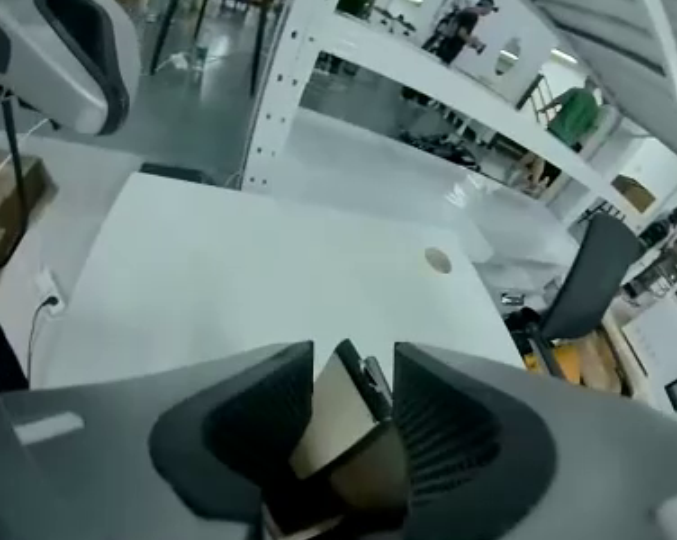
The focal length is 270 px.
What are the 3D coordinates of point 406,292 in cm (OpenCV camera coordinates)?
(10.1, 3.6, 40.7)

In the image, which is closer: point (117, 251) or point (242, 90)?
point (117, 251)

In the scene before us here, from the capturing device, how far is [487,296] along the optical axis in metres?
0.475

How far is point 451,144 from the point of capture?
2.084 meters

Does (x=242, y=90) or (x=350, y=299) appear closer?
(x=350, y=299)

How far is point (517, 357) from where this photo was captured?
407 mm

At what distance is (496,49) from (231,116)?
12.222 feet

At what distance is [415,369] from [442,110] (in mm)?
4376

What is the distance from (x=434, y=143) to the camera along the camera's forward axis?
2093 mm

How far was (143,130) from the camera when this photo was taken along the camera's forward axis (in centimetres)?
113.1

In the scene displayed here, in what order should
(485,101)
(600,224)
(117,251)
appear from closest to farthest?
(117,251), (485,101), (600,224)

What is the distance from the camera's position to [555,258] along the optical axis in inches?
41.68

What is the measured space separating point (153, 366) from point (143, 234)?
0.156 metres

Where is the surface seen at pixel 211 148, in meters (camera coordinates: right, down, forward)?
(-0.677, -0.609, 1.264)

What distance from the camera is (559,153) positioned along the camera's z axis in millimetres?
487

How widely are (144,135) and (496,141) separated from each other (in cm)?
423.9

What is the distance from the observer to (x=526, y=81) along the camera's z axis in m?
2.539
